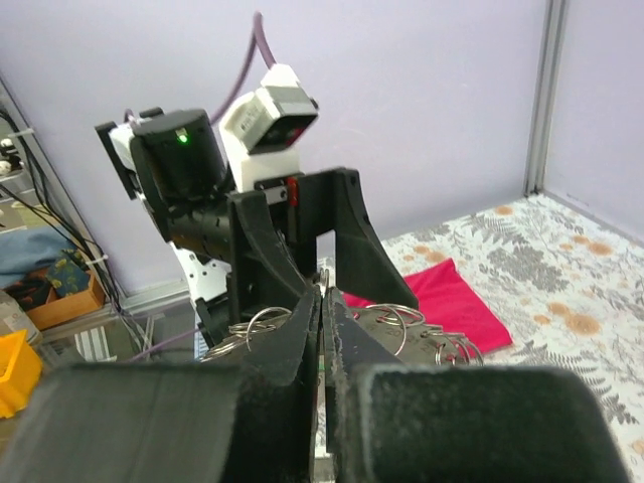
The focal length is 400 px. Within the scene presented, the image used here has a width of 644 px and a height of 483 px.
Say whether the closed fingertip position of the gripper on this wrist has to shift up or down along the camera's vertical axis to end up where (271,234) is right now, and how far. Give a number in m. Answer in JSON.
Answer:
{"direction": "up", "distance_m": 0.025}

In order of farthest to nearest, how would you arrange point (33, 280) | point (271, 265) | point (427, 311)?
point (33, 280) > point (427, 311) > point (271, 265)

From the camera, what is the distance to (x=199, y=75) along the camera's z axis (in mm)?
690

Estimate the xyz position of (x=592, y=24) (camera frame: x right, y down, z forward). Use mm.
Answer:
(502, -417, 733)

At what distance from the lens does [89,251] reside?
77.6cm

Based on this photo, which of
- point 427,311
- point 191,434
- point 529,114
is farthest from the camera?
point 529,114

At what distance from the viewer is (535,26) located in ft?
2.62

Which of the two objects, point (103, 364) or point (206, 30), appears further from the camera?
point (206, 30)

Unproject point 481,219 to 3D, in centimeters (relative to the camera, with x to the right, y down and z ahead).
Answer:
(35.2, -5.9, 88.8)

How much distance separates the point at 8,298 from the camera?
28.29 inches

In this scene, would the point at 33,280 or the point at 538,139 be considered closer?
the point at 33,280

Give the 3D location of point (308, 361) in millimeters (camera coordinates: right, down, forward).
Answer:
(-4, 25, 84)

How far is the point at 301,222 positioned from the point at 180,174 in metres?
0.10

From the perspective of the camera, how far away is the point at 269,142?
249 mm

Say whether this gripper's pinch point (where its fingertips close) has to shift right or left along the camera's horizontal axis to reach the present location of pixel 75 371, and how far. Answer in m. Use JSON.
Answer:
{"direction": "left", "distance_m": 0.021}

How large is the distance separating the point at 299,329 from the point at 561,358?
1.931 ft

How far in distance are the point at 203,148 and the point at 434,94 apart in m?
0.66

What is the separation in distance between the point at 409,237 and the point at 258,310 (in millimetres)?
667

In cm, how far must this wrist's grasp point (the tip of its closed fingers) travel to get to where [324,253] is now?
75.4

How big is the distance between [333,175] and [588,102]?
75.1cm

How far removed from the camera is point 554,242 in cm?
77.9

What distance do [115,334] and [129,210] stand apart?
245 mm

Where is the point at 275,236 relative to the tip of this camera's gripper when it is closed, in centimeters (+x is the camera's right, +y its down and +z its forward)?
(-2.9, -2.4, 8.4)

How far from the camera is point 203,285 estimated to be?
510 millimetres

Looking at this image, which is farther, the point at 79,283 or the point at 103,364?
the point at 79,283

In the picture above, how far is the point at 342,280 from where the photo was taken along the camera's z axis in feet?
1.06

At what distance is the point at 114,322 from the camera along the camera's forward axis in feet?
2.62
